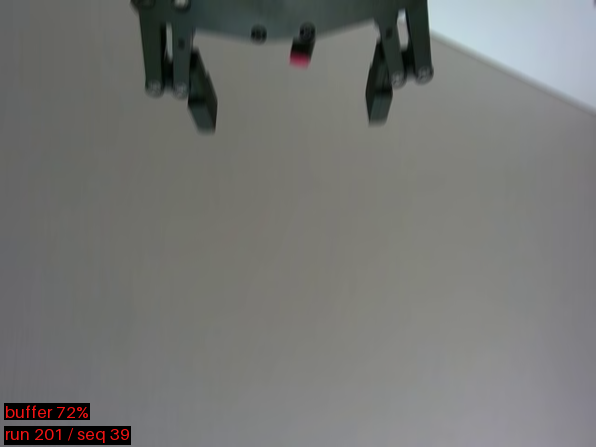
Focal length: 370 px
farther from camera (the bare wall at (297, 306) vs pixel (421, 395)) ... pixel (421, 395)
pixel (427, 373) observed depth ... 0.403 m
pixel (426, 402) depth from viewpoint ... 0.397 m
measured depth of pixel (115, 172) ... 0.259 m
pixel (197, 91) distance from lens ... 0.146 m
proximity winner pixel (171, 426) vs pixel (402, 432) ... pixel (171, 426)
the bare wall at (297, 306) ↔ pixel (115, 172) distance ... 0.183 m
